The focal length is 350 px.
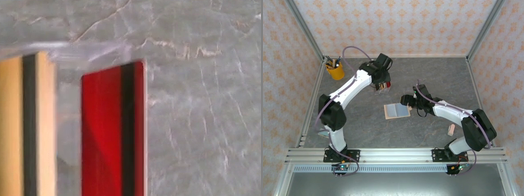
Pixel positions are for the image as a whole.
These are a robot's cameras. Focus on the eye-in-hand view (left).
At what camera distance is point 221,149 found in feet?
0.763

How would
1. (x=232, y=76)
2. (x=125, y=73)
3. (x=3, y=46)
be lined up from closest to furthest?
1. (x=125, y=73)
2. (x=3, y=46)
3. (x=232, y=76)

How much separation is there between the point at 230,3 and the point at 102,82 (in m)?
0.119

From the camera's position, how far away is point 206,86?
23.5 cm

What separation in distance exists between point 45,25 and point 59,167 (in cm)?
8.9

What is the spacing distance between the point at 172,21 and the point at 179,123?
66 mm

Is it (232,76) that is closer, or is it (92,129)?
(92,129)

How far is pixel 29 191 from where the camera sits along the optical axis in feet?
0.521

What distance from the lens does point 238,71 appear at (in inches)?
9.43

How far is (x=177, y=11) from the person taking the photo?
0.236 meters

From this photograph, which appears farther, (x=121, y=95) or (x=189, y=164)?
(x=189, y=164)

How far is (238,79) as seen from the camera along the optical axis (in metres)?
0.239

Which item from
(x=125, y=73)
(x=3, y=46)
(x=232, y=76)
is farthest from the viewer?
(x=232, y=76)

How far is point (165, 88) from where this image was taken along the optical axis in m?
0.230

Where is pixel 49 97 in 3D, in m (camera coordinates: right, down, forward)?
(-0.038, 0.000, 0.162)

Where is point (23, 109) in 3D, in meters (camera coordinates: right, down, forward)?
(-0.051, 0.006, 0.163)

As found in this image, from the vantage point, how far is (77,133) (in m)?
0.217

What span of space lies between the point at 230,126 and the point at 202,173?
0.036m

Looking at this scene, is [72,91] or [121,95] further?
[72,91]

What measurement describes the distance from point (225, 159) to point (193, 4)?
10.3 cm

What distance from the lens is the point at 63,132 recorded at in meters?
0.215

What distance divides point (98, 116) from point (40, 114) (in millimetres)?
29

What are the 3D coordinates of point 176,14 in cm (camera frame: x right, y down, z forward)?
(2.9, -5.3, 23.6)
